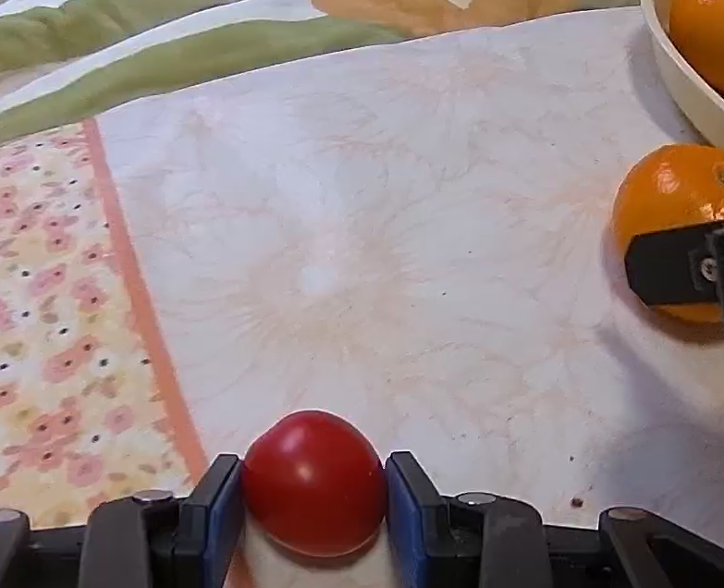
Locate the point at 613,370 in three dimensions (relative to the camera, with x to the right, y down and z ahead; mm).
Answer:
(73, 22, 190)

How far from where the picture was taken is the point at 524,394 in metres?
0.18

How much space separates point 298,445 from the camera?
140mm

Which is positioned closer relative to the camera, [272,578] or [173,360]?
[272,578]

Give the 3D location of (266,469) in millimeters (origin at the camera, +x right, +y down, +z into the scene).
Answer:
(-20, 36, 139)

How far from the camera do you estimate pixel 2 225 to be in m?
0.21

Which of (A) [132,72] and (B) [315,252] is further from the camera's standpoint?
(A) [132,72]

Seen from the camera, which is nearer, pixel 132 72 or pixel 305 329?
pixel 305 329

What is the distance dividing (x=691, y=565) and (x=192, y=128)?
21.7 centimetres

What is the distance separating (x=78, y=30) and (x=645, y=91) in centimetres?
52.3

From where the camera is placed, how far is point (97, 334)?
18.8 centimetres

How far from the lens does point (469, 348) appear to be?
19.2 cm

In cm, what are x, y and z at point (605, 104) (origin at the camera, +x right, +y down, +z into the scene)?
(10.1, -7.8, 26.5)

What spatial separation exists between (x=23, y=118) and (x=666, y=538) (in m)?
0.58

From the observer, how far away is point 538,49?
29.0cm

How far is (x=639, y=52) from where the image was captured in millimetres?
296

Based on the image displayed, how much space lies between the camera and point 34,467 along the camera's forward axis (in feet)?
0.54

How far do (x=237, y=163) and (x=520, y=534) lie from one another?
173 mm

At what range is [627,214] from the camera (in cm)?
19.2

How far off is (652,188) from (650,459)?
0.08 metres

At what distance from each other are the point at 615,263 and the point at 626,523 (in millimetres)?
133

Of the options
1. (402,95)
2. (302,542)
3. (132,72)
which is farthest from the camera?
(132,72)

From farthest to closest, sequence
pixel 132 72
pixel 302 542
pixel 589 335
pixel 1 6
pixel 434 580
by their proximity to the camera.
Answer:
pixel 1 6 → pixel 132 72 → pixel 589 335 → pixel 302 542 → pixel 434 580
